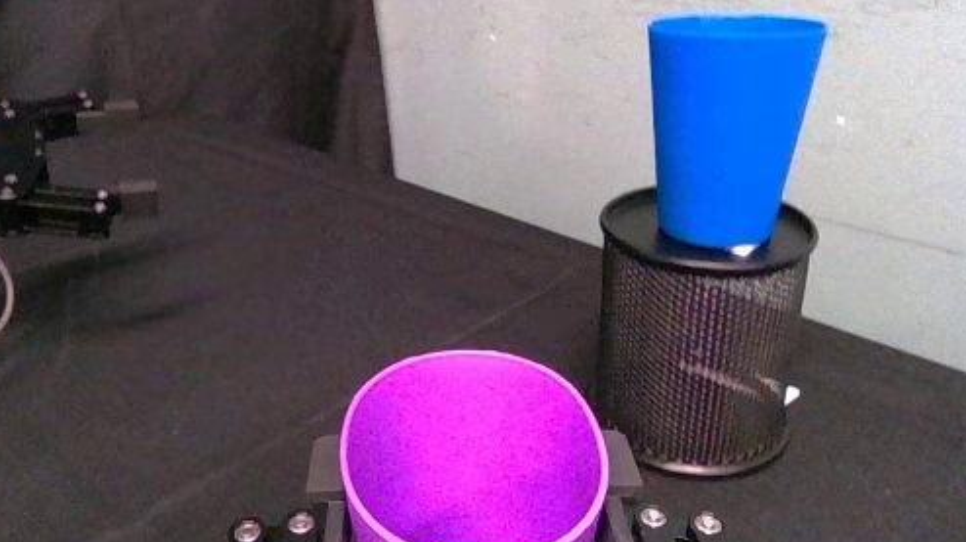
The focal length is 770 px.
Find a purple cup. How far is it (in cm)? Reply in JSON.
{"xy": [474, 507], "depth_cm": 17.5}
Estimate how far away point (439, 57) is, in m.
1.016
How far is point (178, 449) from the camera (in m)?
0.350
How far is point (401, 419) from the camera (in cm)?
16.6
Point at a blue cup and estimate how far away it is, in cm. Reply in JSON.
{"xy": [734, 132], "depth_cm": 27.2}
